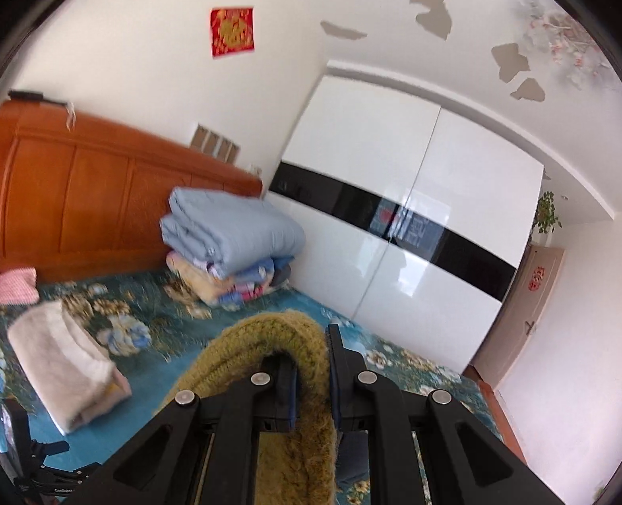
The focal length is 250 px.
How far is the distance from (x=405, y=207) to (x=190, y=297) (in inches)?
57.70

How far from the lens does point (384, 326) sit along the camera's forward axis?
168.1 cm

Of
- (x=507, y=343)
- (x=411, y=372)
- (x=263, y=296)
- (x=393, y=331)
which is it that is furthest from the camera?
(x=507, y=343)

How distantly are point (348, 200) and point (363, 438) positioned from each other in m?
1.551

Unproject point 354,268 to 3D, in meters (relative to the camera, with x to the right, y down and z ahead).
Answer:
(0.318, 0.117, 1.762)

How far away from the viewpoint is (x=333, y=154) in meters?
1.778

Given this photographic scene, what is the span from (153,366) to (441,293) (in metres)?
1.729

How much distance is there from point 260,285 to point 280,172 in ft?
3.420

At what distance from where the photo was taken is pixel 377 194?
1.692 meters

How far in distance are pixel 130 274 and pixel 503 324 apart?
357.4 cm

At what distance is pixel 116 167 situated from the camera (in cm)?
69.0

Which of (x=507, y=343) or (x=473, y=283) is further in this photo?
(x=507, y=343)

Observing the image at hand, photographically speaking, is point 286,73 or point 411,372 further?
point 286,73

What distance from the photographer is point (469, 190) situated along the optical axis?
4.785 feet

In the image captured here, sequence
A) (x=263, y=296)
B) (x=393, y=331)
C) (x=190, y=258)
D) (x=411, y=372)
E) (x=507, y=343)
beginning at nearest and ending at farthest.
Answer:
(x=190, y=258)
(x=411, y=372)
(x=263, y=296)
(x=393, y=331)
(x=507, y=343)

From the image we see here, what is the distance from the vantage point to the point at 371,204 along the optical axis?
171.2 centimetres

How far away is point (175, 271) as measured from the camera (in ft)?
3.523

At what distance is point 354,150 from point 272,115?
2.185 feet

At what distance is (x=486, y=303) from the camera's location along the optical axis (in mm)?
1448

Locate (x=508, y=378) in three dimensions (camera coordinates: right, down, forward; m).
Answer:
(2.198, 1.333, 1.771)

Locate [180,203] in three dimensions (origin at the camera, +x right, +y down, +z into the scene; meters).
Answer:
(-0.568, -0.222, 0.948)

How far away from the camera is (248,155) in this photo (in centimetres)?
160.0

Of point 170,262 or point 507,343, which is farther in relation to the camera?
point 507,343
